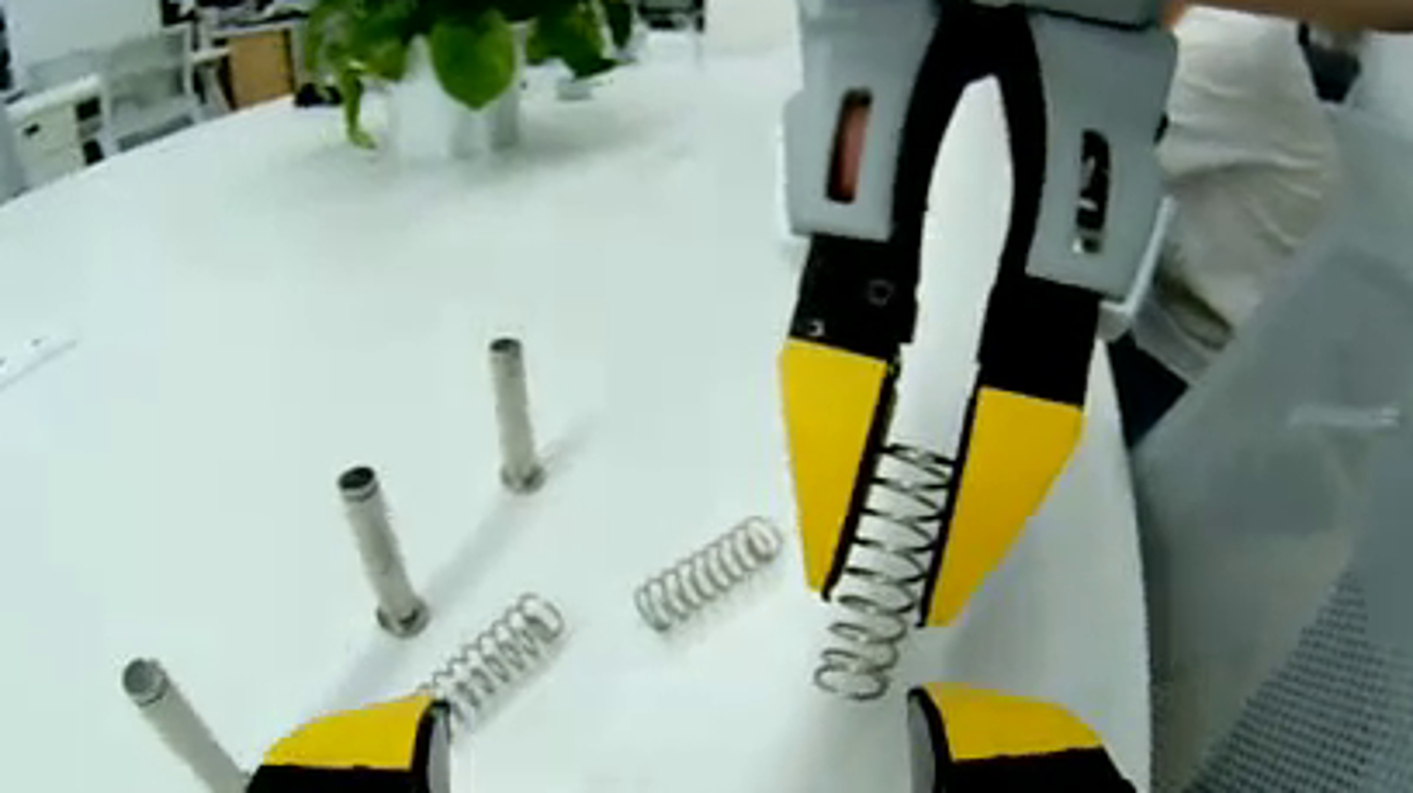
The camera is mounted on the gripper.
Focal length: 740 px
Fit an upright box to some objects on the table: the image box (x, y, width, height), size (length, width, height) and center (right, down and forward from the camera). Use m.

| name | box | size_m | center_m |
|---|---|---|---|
| metal pin | [339, 464, 90, 173] | [0.012, 0.010, 0.058] | [-0.093, 0.049, 0.197] |

